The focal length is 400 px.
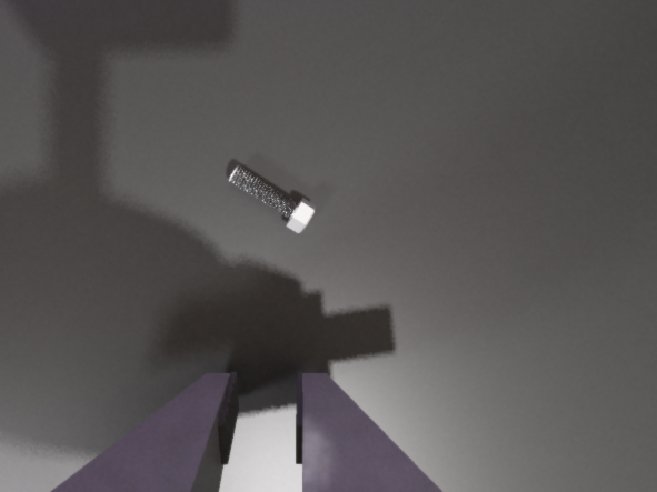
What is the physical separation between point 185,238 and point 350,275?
56 millimetres

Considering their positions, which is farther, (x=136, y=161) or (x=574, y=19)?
(x=574, y=19)

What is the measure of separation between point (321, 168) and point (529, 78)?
9.1 centimetres

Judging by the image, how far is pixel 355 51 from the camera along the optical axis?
5.59 inches

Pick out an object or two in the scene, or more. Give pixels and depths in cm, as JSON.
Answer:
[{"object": "bolt", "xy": [291, 210], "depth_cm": 12.5}]

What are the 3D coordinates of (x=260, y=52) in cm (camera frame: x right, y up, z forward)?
(-2.3, 6.4, 13.3)

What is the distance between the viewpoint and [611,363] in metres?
0.161

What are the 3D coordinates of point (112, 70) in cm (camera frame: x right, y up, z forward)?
(-6.6, 5.4, 12.1)

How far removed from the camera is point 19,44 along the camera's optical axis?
0.114m

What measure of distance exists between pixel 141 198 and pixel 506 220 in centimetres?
12.8

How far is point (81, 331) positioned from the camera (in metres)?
0.113

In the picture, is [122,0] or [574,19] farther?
[574,19]

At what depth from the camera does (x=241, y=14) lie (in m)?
0.132

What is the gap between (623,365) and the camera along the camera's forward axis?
0.532ft

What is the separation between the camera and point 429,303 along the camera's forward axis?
0.143 m

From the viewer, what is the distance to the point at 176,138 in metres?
0.124

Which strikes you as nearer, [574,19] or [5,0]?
[5,0]

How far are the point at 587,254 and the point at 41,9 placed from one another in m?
0.205
